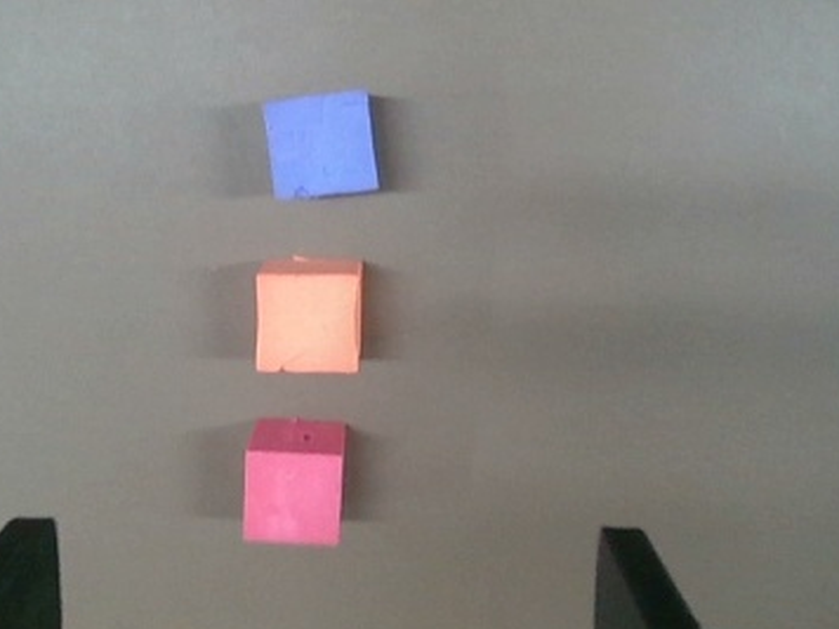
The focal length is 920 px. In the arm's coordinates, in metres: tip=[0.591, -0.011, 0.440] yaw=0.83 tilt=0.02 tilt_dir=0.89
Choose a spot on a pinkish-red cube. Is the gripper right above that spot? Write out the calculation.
Pinkish-red cube: at (293, 460)
Spot straight below the gripper: (356, 283)
Offset right in the picture: about -0.041 m
Offset up in the picture: about -0.111 m
Picture right, in the arm's axes = (cos(yaw), sin(yaw)) = (cos(0.83), sin(0.83)) = (0.675, 0.738)
Picture up, in the arm's axes = (-sin(yaw), cos(yaw)) = (-0.738, 0.675)
Move = offset right * picture right + offset up * picture up = -0.041 * (0.675, 0.738) + (-0.111) * (-0.738, 0.675) = (0.054, -0.105) m
Target = tip + move = (0.591, -0.011) + (0.054, -0.105) = (0.645, -0.116) m
Distance to move = sqrt(0.054^2 + (-0.105)^2) = 0.118 m
Lined up (within 0.02 m)? 0.118 >= 0.02, so no
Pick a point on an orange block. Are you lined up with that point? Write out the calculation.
Orange block: at (309, 295)
Spot straight below the gripper: (356, 283)
Offset right in the picture: about -0.028 m
Offset up in the picture: about -0.007 m
Picture right, in the arm's axes = (cos(yaw), sin(yaw)) = (cos(0.83), sin(0.83)) = (0.675, 0.738)
Picture up, in the arm's axes = (-sin(yaw), cos(yaw)) = (-0.738, 0.675)
Move = offset right * picture right + offset up * picture up = -0.028 * (0.675, 0.738) + (-0.007) * (-0.738, 0.675) = (-0.014, -0.025) m
Target = tip + move = (0.591, -0.011) + (-0.014, -0.025) = (0.577, -0.036) m
Distance to move = sqrt((-0.014)^2 + (-0.025)^2) = 0.029 m
Lined up (within 0.02 m)? 0.029 >= 0.02, so no
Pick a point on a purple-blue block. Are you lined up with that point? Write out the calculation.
Purple-blue block: at (319, 130)
Spot straight below the gripper: (356, 283)
Offset right in the picture: about -0.019 m
Offset up in the picture: about 0.091 m
Picture right, in the arm's axes = (cos(yaw), sin(yaw)) = (cos(0.83), sin(0.83)) = (0.675, 0.738)
Picture up, in the arm's axes = (-sin(yaw), cos(yaw)) = (-0.738, 0.675)
Move = offset right * picture right + offset up * picture up = -0.019 * (0.675, 0.738) + 0.091 * (-0.738, 0.675) = (-0.080, 0.047) m
Target = tip + move = (0.591, -0.011) + (-0.080, 0.047) = (0.511, 0.036) m
Distance to move = sqrt((-0.080)^2 + 0.047^2) = 0.093 m
Lined up (within 0.02 m)? 0.093 >= 0.02, so no
